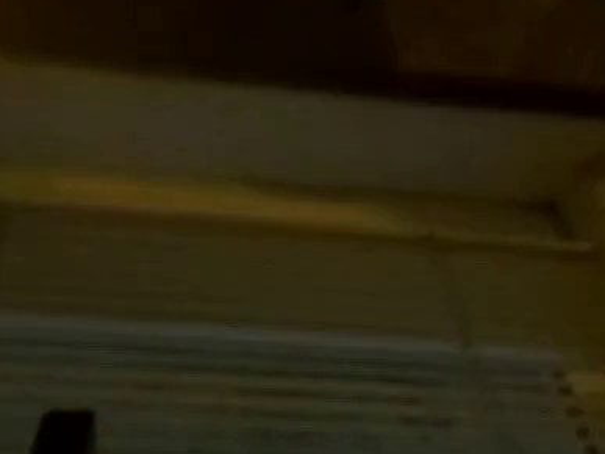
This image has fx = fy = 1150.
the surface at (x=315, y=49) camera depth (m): 1.00
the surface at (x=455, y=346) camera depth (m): 0.79
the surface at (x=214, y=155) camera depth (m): 0.92
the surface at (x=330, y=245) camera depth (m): 0.87
